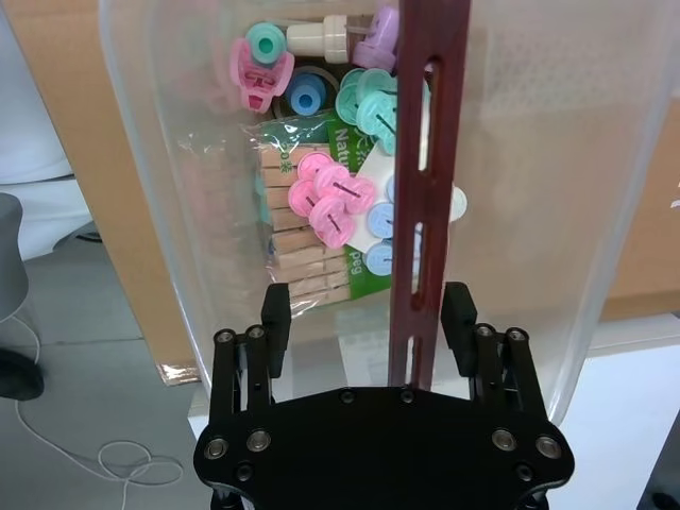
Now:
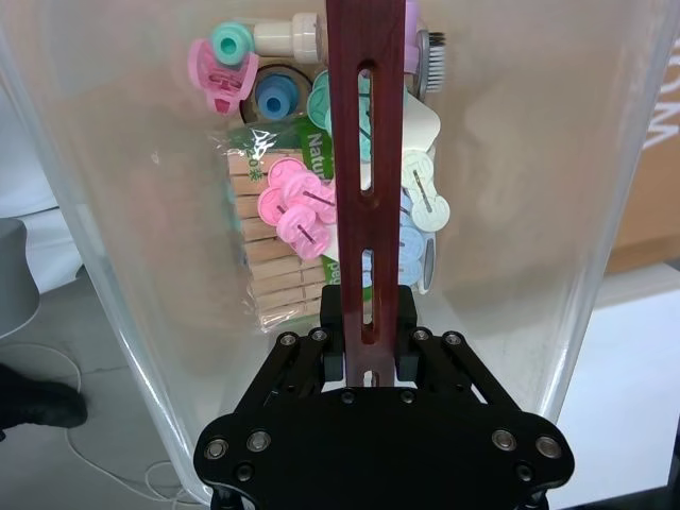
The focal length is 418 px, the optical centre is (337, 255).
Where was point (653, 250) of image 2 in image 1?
[655, 300]
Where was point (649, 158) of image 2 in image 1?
[670, 216]
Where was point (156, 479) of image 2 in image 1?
[110, 458]
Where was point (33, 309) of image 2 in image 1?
[24, 293]
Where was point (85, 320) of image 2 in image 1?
[52, 290]
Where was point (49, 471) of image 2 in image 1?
out of view
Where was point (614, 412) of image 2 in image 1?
[593, 447]
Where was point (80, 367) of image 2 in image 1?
[40, 338]
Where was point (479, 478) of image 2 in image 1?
on the gripper
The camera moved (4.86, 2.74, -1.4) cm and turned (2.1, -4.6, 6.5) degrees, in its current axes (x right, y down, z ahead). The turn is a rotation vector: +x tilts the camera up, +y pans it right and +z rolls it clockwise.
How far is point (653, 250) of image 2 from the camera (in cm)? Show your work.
Same point in image 1: (655, 300)
Lens distortion: small
Corrected for the turn = (655, 300) rotated by (-2.1, 4.6, -6.5) degrees = (717, 278)
Shift in x = 717 − 653 = 64 px
Pixels from centre = 717 − 337 = 380 px
Depth = (focal length × move right − pixels from centre × move ahead) / shift = (418 × 4.86 − 380 × (-1.4)) / 64 = (2031.48 − (-532)) / 64 = 2563.48 / 64 = 40.1 cm
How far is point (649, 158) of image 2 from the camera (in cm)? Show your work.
Same point in image 1: (670, 216)
Lens distortion: small
Corrected for the turn = (670, 216) rotated by (-2.1, 4.6, -6.5) degrees = (721, 187)
Shift in x = 721 − 649 = 72 px
Pixels from centre = 721 − 337 = 384 px
Depth = (focal length × move right − pixels from centre × move ahead) / shift = (418 × 4.86 − 384 × (-1.4)) / 72 = (2031.48 − (-537.6)) / 72 = 2569.08 / 72 = 35.7 cm
